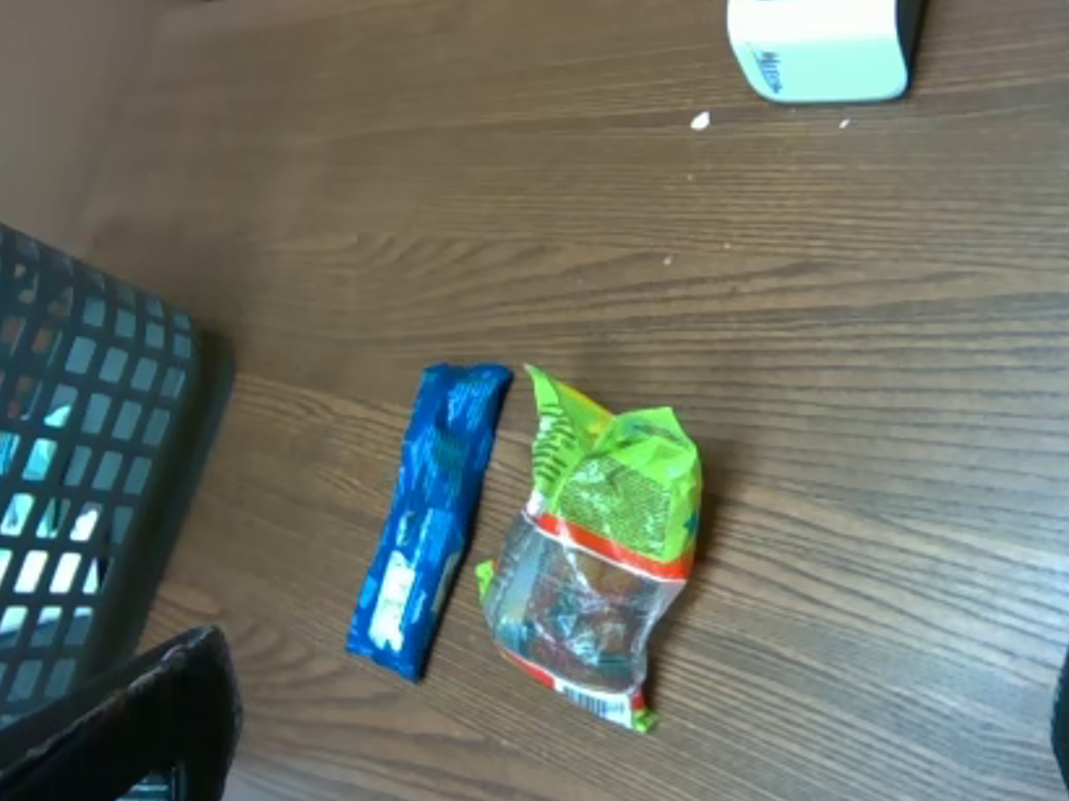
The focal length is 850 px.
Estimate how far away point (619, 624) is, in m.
0.395
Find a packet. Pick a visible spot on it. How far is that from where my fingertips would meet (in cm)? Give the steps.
Where the fingertips would meet: at (639, 674), depth: about 9.5 cm
Packet: at (582, 585), depth: about 40.1 cm
Forward = object depth - fingertip depth = 40.1 - 9.5 = 30.6 cm
Right of the fingertips: about -2.8 cm
Down from the fingertips: about 7.0 cm
Distance = sqrt(forward^2 + right^2 + down^2) = sqrt(30.6^2 + (-2.8)^2 + 7.0^2) = 31.5 cm
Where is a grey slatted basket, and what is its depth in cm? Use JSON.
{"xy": [19, 384], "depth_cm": 53.5}
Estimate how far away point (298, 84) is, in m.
0.750
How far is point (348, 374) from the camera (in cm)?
60.2
